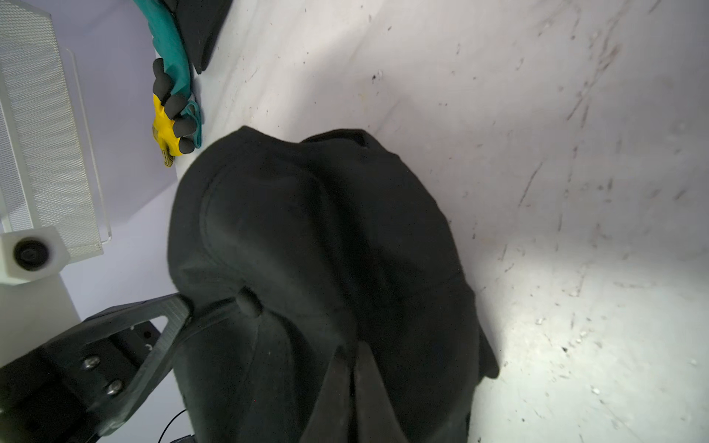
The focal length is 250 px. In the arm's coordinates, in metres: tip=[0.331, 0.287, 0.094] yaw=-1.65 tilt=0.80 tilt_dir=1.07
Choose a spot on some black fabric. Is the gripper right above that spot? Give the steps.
Black fabric: pixel (200, 16)
Spot straight below the gripper: (441, 288)
Offset right in the picture ≈ -0.302 m
Offset up in the picture ≈ 0.239 m
Picture right, in the arm's axes = (cos(yaw), sin(yaw)) = (cos(-1.65), sin(-1.65)) = (-0.079, -0.997)
Picture up, in the arm's axes = (-sin(yaw), cos(yaw)) = (0.997, -0.079)
Move = offset right × picture right + offset up × picture up = -0.302 × (-0.079, -0.997) + 0.239 × (0.997, -0.079) = (0.262, 0.282) m
Goal = tip + move = (0.331, 0.287) + (0.262, 0.282) = (0.593, 0.569) m
Distance to move = √(0.262² + 0.282²) = 0.385 m
Lined up (within 0.02 m)? 0.385 ≥ 0.02, so no
